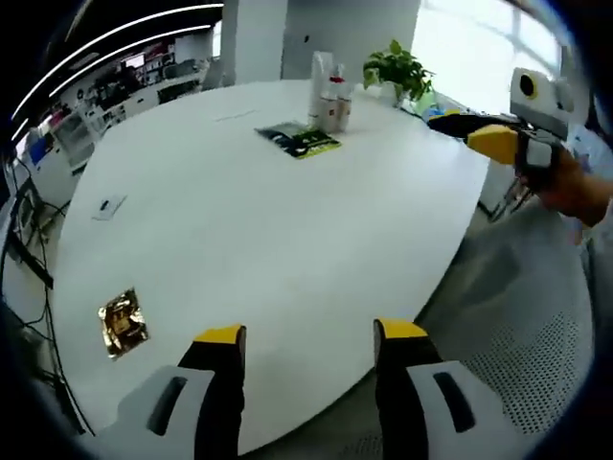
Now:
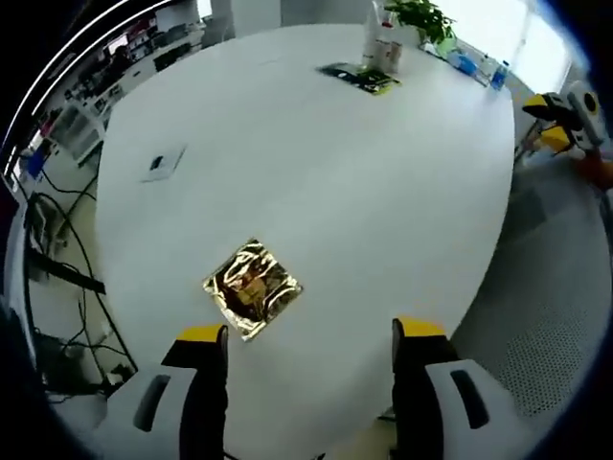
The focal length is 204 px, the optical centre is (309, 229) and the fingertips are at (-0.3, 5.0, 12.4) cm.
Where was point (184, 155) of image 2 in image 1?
[122, 205]
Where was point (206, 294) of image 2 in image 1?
[99, 319]
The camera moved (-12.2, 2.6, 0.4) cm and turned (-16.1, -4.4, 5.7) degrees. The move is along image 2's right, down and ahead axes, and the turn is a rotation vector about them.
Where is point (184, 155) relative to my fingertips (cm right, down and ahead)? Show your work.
Same point in image 1: (122, 205)
Lens distortion: too large to triangulate
Estimated depth ≈ 22.0 cm
Right of the camera ≈ -16.7 cm
Down from the camera ≈ -9.9 cm
From the fingertips = (right, down, depth) - fingertips = (-16.7, -9.9, 22.0) - (-0.3, 5.0, 12.4) = (-16.4, -14.9, 9.6) cm
Between the fingers? no
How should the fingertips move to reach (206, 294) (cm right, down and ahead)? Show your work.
Same point in image 1: (99, 319)
Lens distortion: too large to triangulate
Estimated depth ≈ 15.0 cm
Right of the camera ≈ -8.8 cm
Down from the camera ≈ 5.5 cm
From the fingertips = (right, down, depth) - fingertips = (-8.8, 5.5, 15.0) - (-0.3, 5.0, 12.4) = (-8.5, 0.5, 2.6) cm
Between the fingers? no
